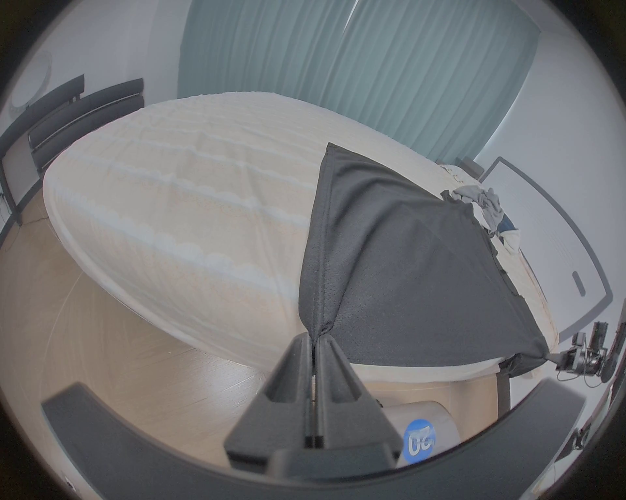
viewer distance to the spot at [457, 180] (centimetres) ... 97.0
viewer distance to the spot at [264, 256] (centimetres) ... 14.0
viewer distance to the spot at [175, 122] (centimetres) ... 25.5
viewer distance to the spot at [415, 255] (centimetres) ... 18.8
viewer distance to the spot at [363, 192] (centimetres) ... 24.4
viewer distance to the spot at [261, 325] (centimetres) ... 13.0
